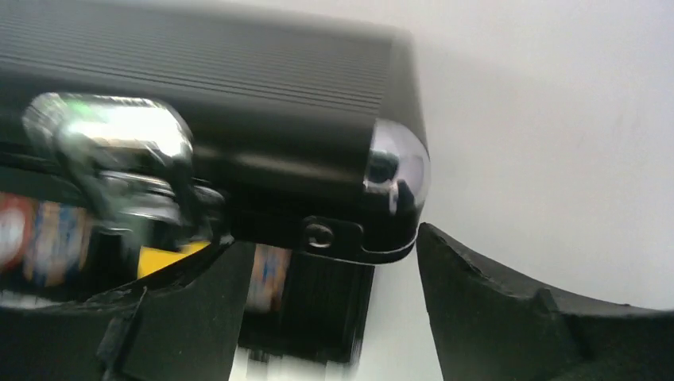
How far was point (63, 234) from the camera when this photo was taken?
234 mm

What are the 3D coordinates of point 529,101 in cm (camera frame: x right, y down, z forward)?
(16.2, -7.6, 29.0)

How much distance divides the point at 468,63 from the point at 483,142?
7.6cm

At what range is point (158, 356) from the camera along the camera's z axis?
68mm

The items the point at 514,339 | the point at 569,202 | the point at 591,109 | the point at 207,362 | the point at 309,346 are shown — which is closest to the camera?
the point at 514,339

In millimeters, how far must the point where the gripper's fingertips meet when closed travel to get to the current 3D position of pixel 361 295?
86

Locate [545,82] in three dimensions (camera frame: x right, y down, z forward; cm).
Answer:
(17.8, -9.3, 29.4)

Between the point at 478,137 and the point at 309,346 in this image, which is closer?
the point at 309,346

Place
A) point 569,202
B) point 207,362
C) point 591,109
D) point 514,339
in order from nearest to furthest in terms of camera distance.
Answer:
point 514,339, point 207,362, point 569,202, point 591,109

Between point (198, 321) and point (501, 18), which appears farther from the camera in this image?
point (501, 18)

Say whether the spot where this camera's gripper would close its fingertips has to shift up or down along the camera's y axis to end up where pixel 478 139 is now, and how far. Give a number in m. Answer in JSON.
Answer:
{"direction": "up", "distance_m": 0.059}

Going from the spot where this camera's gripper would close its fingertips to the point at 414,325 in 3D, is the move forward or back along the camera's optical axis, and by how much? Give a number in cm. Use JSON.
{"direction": "forward", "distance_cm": 9.5}

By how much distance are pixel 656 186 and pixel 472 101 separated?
157 millimetres

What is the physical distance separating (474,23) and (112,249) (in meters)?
0.357

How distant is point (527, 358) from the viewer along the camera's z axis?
0.210 ft

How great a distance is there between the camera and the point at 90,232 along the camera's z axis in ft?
0.793

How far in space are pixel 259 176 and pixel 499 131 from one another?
0.238m

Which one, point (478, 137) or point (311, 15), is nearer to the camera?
point (478, 137)

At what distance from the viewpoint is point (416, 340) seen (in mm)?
242

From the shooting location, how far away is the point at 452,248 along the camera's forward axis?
111 mm

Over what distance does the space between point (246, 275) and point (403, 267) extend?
0.492 feet

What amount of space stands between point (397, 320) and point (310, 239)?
15.9 cm

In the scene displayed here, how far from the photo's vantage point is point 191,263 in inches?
3.82

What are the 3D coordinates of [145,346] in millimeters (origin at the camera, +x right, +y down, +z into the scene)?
(-36, 29, 63)

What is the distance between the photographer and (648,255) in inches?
9.96

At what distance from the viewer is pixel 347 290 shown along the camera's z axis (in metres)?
0.229

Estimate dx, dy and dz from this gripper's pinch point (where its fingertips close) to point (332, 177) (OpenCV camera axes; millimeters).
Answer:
(-1, -21, -40)
